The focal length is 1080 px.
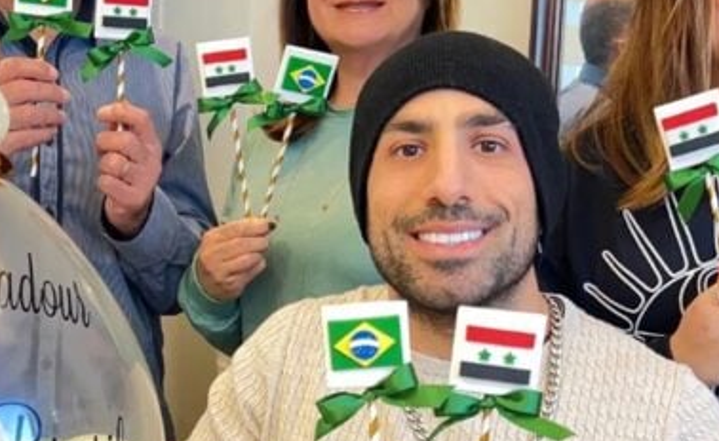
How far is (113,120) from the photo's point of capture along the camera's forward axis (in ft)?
4.41

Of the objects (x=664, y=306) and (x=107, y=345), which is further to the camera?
(x=664, y=306)

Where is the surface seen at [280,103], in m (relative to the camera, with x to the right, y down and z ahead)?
(-0.11, -0.16, 1.44)

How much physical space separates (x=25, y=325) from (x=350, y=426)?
0.43 m

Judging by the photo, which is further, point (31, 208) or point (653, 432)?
point (653, 432)

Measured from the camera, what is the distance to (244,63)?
1401 mm

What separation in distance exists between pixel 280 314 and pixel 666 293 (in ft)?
1.42

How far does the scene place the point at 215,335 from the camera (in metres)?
1.51

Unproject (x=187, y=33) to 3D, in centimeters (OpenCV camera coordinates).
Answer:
(-38, -41, 232)

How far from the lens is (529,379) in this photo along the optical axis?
0.82 m

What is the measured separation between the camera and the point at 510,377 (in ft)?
2.68

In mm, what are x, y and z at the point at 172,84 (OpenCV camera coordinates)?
(-280, -203, 1589)

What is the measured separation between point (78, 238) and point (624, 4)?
1055 mm

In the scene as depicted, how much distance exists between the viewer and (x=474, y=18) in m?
2.14

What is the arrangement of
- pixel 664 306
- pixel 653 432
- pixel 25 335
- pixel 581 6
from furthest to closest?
pixel 581 6, pixel 664 306, pixel 653 432, pixel 25 335

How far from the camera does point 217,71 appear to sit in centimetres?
139

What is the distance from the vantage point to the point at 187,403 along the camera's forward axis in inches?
92.4

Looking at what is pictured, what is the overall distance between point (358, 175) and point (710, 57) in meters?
0.46

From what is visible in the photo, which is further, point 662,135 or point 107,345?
point 662,135

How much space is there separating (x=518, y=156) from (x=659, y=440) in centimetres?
29

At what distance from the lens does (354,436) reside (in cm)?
105

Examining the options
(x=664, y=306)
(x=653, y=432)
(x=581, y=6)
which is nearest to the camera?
(x=653, y=432)

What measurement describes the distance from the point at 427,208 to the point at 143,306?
0.69 m
